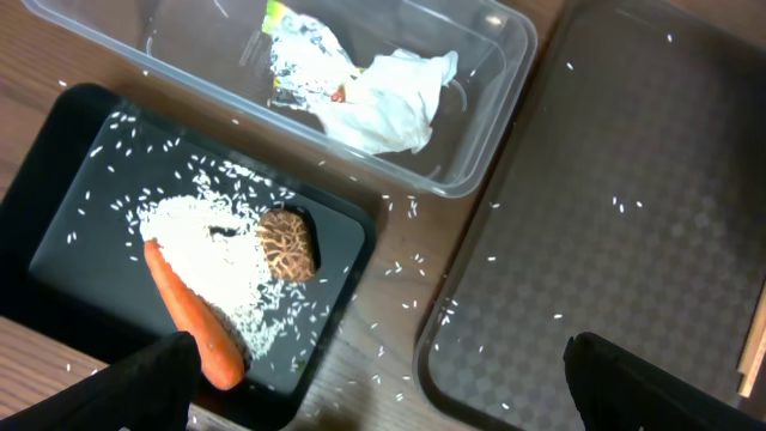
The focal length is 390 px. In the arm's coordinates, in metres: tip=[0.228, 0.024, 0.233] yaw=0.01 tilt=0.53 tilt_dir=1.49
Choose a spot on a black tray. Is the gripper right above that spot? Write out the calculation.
Black tray: pixel (80, 295)
Where the gripper would land: (369, 274)
Error right in the picture ~ -0.247 m
Error up in the picture ~ -0.021 m
Picture right, in the arm's axes = (cos(yaw), sin(yaw)) = (cos(0.01), sin(0.01)) = (1.000, 0.010)
Picture up, in the arm's axes = (-sin(yaw), cos(yaw)) = (-0.010, 1.000)
Move = error right * picture right + error up * picture up = -0.247 * (1.000, 0.010) + (-0.021) * (-0.010, 1.000) = (-0.247, -0.023) m
Target = tip + move = (0.228, 0.024) + (-0.247, -0.023) = (-0.019, 0.001) m
Length of the move = sqrt((-0.247)**2 + (-0.023)**2) = 0.248 m
Lined up (within 0.02 m)? 0.248 >= 0.02, so no
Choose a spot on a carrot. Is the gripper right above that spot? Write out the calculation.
Carrot: pixel (195, 321)
Where the gripper would land: (369, 274)
Error right in the picture ~ -0.139 m
Error up in the picture ~ -0.038 m
Picture right, in the arm's axes = (cos(yaw), sin(yaw)) = (cos(0.01), sin(0.01)) = (1.000, 0.010)
Picture up, in the arm's axes = (-sin(yaw), cos(yaw)) = (-0.010, 1.000)
Move = error right * picture right + error up * picture up = -0.139 * (1.000, 0.010) + (-0.038) * (-0.010, 1.000) = (-0.139, -0.039) m
Target = tip + move = (0.228, 0.024) + (-0.139, -0.039) = (0.089, -0.015) m
Length of the move = sqrt((-0.139)**2 + (-0.039)**2) = 0.144 m
Lined up (within 0.02 m)? 0.144 >= 0.02, so no
